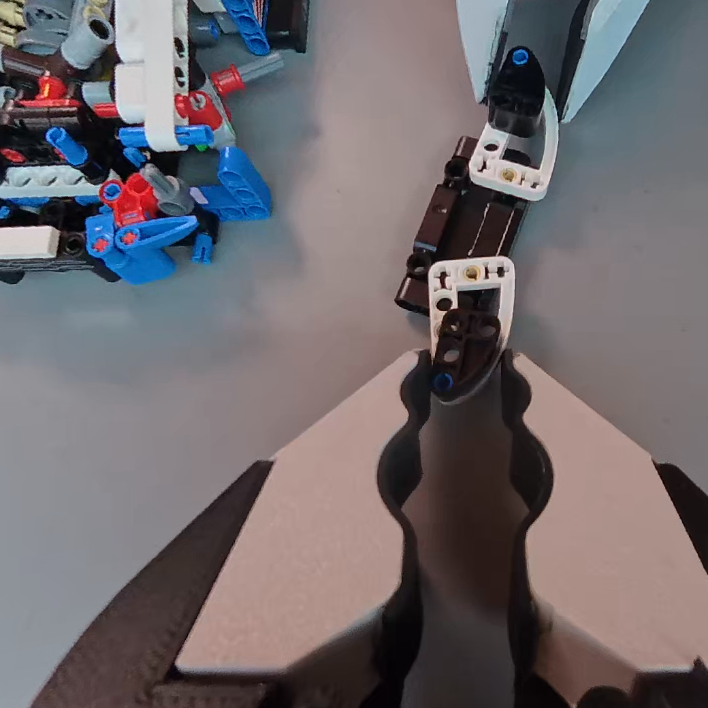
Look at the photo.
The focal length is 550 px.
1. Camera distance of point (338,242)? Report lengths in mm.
Roughly 180mm.
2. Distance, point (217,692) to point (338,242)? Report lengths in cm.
About 13.8cm, straight-line.
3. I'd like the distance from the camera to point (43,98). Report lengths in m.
The depth is 0.190m.
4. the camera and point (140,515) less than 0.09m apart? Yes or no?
no
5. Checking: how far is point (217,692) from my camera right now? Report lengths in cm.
Roughly 6.2cm.
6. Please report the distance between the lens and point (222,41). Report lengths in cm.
The camera is 21.9cm from point (222,41).
